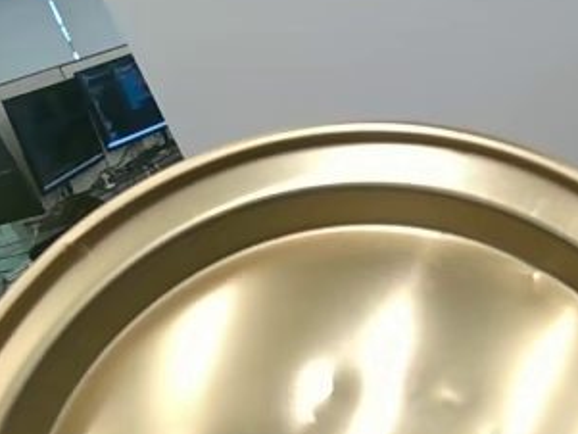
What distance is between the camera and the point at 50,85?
3365mm

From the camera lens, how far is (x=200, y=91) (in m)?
0.641

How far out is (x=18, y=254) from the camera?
291.7 cm

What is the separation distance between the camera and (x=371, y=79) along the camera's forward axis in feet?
1.832

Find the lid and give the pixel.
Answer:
(371, 312)

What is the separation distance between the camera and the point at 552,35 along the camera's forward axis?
47.9cm

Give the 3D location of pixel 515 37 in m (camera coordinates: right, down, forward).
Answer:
(0.149, -0.119, 0.492)

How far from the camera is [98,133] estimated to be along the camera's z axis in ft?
11.651

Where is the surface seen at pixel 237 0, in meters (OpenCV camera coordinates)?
(-0.035, -0.158, 0.588)

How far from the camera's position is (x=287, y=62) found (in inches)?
23.15

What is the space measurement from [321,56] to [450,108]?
0.344ft

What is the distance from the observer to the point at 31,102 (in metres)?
3.255
